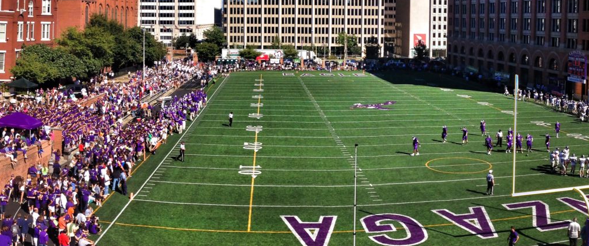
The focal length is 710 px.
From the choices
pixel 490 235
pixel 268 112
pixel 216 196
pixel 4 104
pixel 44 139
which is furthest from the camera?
pixel 268 112

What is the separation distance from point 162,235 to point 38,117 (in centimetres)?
2106

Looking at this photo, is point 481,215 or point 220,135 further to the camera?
point 220,135

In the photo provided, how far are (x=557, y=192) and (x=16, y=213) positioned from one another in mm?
27337

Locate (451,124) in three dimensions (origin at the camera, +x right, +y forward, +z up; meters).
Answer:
(13.85, 62.13, -0.12)

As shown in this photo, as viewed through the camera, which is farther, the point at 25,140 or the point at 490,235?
the point at 25,140

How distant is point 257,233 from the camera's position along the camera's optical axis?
32.4m

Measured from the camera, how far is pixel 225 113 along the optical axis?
67.5 metres

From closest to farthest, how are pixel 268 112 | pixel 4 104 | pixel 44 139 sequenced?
pixel 44 139 < pixel 4 104 < pixel 268 112

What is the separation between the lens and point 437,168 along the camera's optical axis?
4446 centimetres

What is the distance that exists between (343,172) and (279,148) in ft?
28.3

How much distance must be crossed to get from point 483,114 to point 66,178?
4314 cm

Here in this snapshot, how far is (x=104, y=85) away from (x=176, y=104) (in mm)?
14306

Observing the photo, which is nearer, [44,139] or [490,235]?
[490,235]

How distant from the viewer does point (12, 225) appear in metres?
28.6

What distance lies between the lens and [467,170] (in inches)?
1738

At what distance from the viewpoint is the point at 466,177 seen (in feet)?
139

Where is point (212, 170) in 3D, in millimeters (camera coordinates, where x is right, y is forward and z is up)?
(-4904, 44226, -2866)

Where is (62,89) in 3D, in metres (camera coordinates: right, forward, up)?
(-21.29, 68.22, 3.13)

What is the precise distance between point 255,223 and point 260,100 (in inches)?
1710

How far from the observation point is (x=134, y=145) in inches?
1830

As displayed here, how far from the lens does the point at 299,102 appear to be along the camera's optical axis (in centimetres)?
7632

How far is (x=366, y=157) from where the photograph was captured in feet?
158
